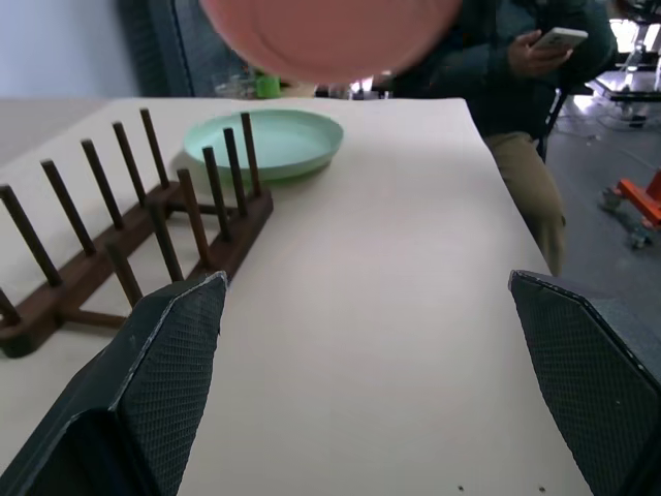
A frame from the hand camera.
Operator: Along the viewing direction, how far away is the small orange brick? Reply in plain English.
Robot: I'd need a view that shows the small orange brick, and this one doesn't.
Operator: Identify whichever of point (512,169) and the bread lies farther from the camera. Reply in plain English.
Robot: I'd need a view that shows the bread, and this one doesn't.
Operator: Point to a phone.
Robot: (560,38)
